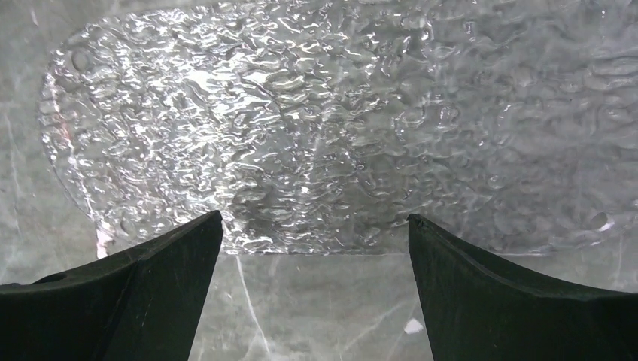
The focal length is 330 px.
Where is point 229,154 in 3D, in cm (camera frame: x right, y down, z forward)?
(-4.6, -1.2, 15.6)

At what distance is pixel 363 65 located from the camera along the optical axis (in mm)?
137

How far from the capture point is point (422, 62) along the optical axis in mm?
133

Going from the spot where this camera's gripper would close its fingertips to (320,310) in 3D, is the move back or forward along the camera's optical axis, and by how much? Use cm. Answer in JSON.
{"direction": "forward", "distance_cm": 2.9}

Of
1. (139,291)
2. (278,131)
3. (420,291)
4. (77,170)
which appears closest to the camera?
(139,291)

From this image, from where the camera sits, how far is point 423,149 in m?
0.14

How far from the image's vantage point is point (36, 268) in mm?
195

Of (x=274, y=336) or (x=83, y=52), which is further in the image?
(x=274, y=336)

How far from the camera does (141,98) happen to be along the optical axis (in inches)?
6.03

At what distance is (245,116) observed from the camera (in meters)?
0.15

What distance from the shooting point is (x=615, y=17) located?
0.12 metres

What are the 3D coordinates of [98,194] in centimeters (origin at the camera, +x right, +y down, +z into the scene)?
(-12.1, 0.8, 17.3)

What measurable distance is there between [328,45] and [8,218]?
0.674 ft

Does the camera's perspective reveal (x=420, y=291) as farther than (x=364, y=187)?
No

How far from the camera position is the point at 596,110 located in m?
0.13

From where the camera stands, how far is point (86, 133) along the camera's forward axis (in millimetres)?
162

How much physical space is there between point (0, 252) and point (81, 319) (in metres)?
0.20

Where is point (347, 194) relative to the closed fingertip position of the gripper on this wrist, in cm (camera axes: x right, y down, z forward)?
(1.7, -1.1, 0.6)

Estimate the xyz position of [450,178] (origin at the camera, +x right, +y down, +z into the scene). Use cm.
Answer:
(5.6, 0.0, 14.6)

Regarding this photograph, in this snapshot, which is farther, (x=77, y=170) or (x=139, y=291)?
(x=77, y=170)

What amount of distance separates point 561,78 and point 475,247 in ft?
0.27

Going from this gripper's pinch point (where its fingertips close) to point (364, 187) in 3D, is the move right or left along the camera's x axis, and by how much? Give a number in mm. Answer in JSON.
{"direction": "right", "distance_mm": 24}

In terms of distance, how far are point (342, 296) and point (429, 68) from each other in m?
0.12

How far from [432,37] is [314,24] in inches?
1.90

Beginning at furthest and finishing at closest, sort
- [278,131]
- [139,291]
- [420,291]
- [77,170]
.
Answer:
[77,170], [278,131], [420,291], [139,291]

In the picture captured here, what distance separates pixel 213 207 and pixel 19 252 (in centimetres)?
13.1

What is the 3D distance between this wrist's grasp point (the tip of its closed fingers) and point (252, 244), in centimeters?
4.1
